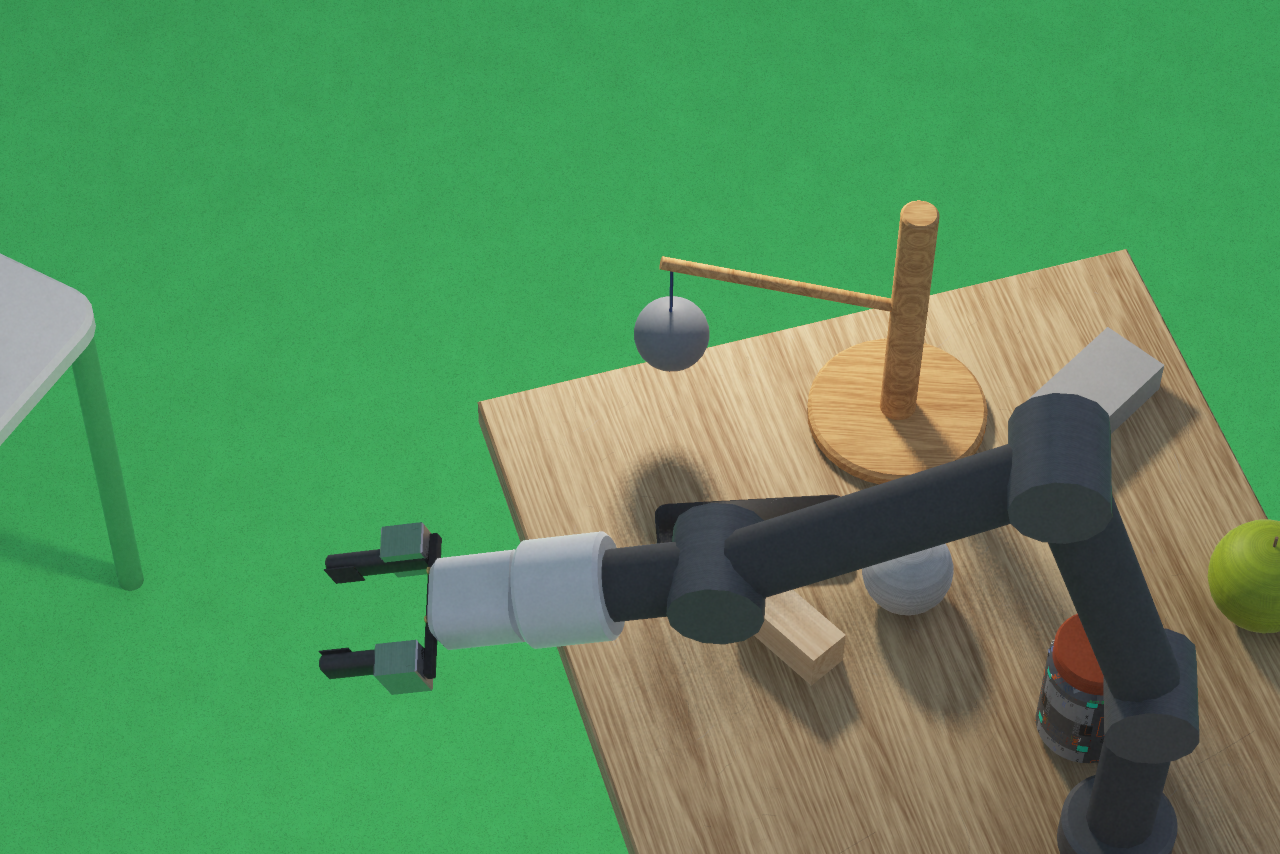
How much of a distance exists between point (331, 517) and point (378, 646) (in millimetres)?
1529

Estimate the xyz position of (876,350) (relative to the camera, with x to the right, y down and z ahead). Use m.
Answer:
(0.184, -0.060, 2.480)

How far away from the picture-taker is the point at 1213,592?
7.604ft

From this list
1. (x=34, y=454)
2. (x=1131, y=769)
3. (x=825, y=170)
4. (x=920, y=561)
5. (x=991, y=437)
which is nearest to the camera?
(x=1131, y=769)

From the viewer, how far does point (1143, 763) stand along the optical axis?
2.101 meters

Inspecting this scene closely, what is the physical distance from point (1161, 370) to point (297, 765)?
4.099 feet

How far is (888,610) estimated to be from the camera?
7.637 ft

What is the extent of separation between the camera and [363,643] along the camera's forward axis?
3454 millimetres

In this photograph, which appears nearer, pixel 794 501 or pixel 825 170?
pixel 794 501

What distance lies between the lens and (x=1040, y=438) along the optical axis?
1872 mm

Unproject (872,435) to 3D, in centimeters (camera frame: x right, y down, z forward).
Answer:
(17.7, 0.6, 243.0)

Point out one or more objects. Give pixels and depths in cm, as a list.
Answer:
- block (801, 636): 229.5 cm

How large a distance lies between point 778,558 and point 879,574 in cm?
35.6

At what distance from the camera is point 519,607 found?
6.588 ft

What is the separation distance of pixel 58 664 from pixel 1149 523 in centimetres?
145.8

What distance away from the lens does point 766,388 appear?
2475 mm

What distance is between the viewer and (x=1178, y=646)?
207.0cm

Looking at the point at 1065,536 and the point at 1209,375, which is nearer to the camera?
the point at 1065,536
